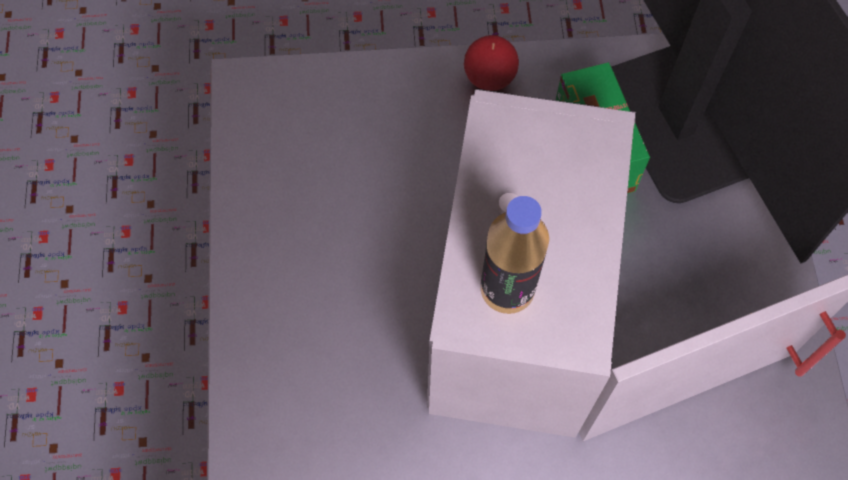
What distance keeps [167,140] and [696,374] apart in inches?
56.45

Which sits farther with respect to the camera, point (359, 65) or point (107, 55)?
point (107, 55)

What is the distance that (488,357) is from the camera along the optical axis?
105.3 centimetres

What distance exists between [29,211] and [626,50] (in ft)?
4.328

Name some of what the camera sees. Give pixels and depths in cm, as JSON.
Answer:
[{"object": "bottle", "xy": [514, 256], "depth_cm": 95.2}]

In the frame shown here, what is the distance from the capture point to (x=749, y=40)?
3.975ft

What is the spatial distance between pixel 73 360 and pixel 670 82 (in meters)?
1.288

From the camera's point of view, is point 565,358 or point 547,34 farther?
point 547,34

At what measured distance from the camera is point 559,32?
239.9 cm

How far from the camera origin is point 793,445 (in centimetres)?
126.7

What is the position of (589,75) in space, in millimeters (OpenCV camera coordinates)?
(210, -209, 1364)

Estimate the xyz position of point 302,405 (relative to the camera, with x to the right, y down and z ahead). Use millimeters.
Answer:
(-145, 197, 1282)

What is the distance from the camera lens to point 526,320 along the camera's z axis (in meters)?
1.069

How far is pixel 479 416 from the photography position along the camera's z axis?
1.253 meters

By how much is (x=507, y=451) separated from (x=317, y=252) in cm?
34.4

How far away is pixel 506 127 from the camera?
115.9 cm

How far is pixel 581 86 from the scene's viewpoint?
4.453 feet

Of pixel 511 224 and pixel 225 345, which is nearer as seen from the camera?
pixel 511 224
